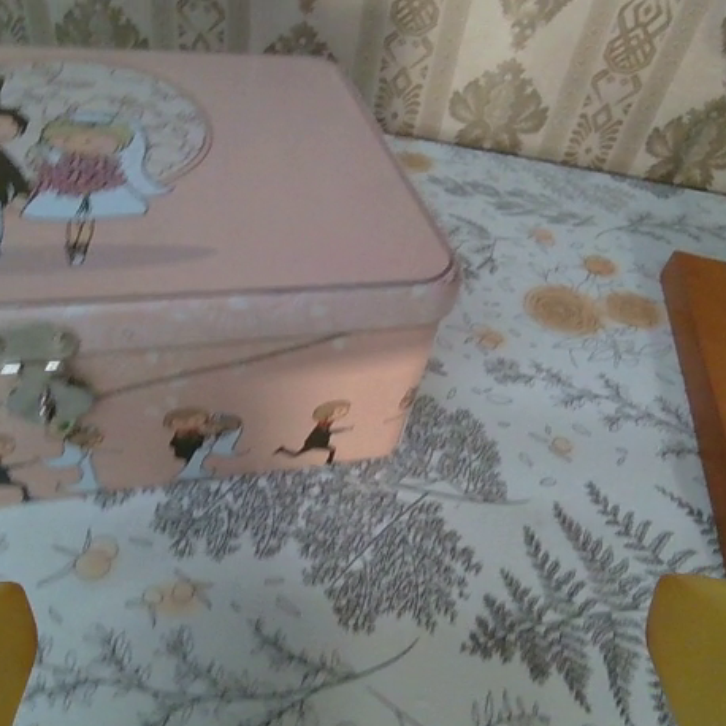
1. Still short of the tiny brass-bodied padlock after the jaws advance 20 cm straight ahead?
no
2. What translation of the gripper, in its own frame, lands the fingertips on the pink tin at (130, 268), in cm? Reply in plain English.
Reaching the pink tin means the fingers travel 5.6 cm to the left, 2.7 cm up and 9.5 cm forward.
3. Left or right: where is the tiny brass-bodied padlock relative to the jaws? Reply in plain English.
Relative to the end effector, the tiny brass-bodied padlock falls on the left.
